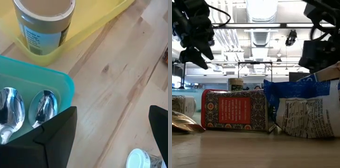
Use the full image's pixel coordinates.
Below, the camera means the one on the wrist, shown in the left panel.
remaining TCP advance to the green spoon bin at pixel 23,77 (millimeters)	110
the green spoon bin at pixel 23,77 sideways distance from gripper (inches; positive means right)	-5
